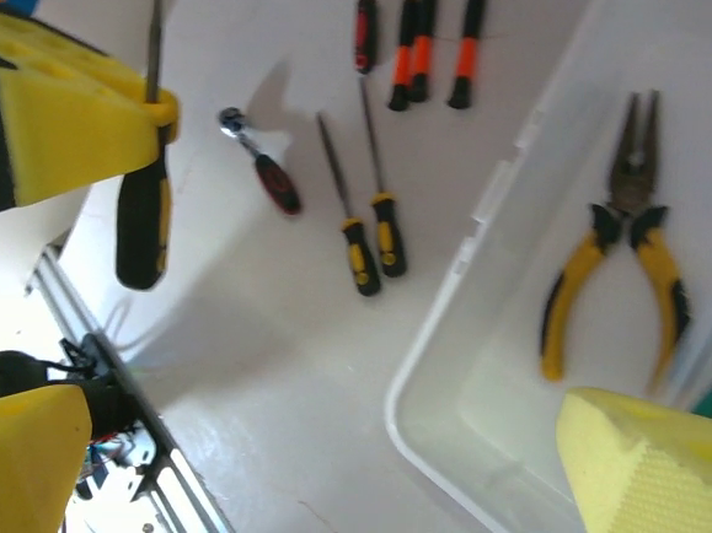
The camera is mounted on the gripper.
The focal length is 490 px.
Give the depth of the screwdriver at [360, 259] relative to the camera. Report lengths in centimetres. Approx. 34.3 centimeters
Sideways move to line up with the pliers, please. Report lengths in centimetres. Right by 16.5 centimeters
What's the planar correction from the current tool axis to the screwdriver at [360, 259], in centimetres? Right by 2.8 centimeters, down by 9.5 centimeters
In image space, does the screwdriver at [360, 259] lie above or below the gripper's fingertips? Above
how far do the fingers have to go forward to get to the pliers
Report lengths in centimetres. Approx. 17.6 centimeters
